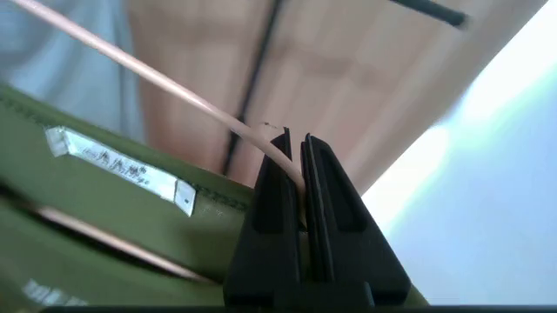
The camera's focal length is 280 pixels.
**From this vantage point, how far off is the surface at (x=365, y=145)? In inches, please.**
41.5 inches.

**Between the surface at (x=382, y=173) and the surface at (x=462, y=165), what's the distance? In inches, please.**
11.5 inches.

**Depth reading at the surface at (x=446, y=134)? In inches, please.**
32.5 inches.

